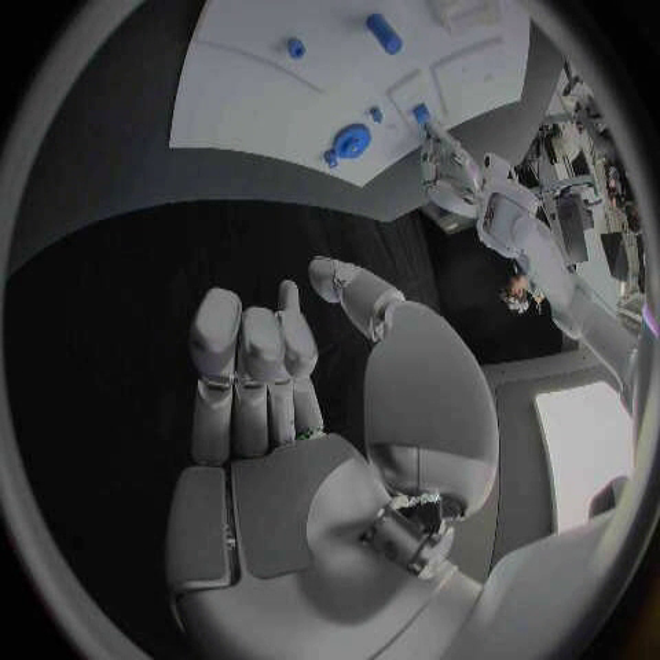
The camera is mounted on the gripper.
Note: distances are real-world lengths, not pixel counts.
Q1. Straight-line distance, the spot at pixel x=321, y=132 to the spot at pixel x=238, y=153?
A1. roughly 11.7 centimeters

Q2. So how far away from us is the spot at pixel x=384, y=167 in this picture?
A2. roughly 33.5 centimeters

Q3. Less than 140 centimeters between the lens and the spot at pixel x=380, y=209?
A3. yes

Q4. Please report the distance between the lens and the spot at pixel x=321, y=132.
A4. roughly 20.9 centimeters

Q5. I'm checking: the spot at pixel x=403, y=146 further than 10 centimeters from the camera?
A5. yes

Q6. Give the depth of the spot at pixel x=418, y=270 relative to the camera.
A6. roughly 194.6 centimeters

